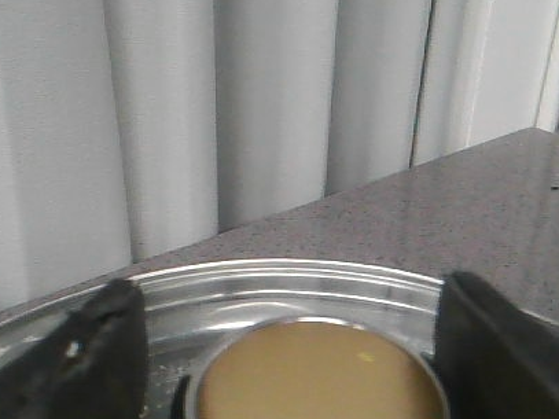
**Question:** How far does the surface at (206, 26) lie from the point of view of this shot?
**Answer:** 448 millimeters, roughly.

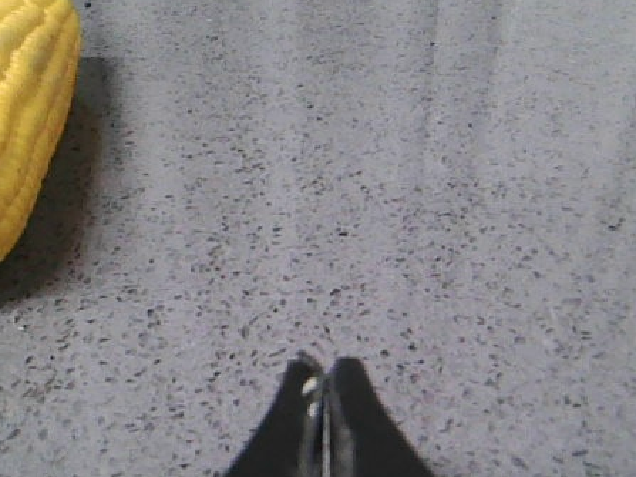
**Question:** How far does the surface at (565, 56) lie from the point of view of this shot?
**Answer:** 324 millimeters, roughly.

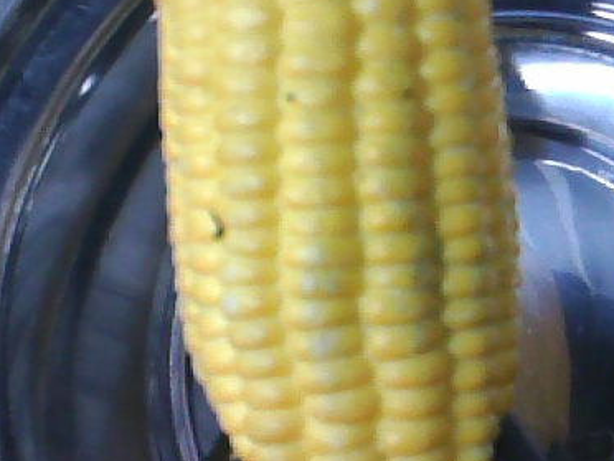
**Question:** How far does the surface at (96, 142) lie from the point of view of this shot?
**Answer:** 210 millimeters, roughly.

